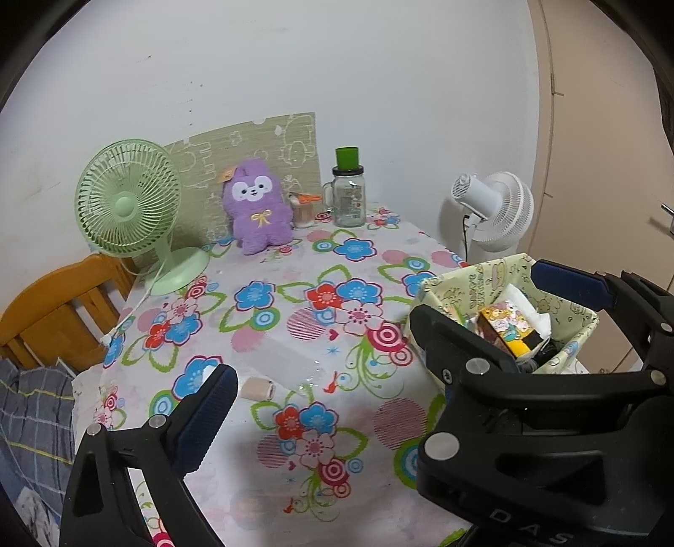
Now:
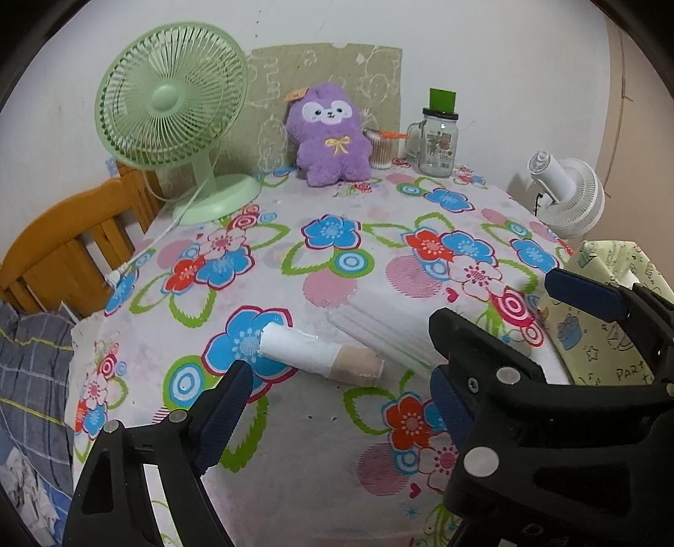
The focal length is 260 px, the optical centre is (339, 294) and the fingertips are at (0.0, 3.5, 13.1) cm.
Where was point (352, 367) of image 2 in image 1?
[254, 390]
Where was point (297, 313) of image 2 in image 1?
[226, 358]
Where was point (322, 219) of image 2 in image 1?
[249, 285]
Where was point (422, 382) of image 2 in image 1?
[301, 397]
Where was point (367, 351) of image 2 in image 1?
[264, 379]
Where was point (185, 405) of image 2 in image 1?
[164, 414]
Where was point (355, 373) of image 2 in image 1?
[256, 394]
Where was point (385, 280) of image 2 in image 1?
[285, 330]
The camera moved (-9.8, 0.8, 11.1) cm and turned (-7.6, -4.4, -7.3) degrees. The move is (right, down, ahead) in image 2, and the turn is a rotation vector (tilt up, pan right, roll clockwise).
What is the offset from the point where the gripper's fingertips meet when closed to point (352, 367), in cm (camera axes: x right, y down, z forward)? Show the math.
Same point in image 1: (254, 390)
Lens distortion: too large to triangulate
Depth by eye ≈ 17.8 cm
Right of the camera ≈ 0.9 cm
Down from the camera ≈ 5.2 cm
Offset = (right, down, depth) − fingertips = (0.9, 5.2, 17.8) − (0.0, 3.5, 13.1) = (0.9, 1.7, 4.7) cm
Between the fingers? no
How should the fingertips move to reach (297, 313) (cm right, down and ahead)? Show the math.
Same point in image 1: (226, 358)
Lens distortion: too large to triangulate
Depth by eye ≈ 23.3 cm
Right of the camera = (x − centre x) × depth / focal length = (297 − 339) × 23.3 / 260 = -3.8 cm
Down from the camera = (y − centre y) × depth / focal length = (313 − 294) × 23.3 / 260 = 1.7 cm
Offset = (right, down, depth) − fingertips = (-3.8, 1.7, 23.3) − (0.0, 3.5, 13.1) = (-3.8, -1.8, 10.2) cm
Between the fingers? no
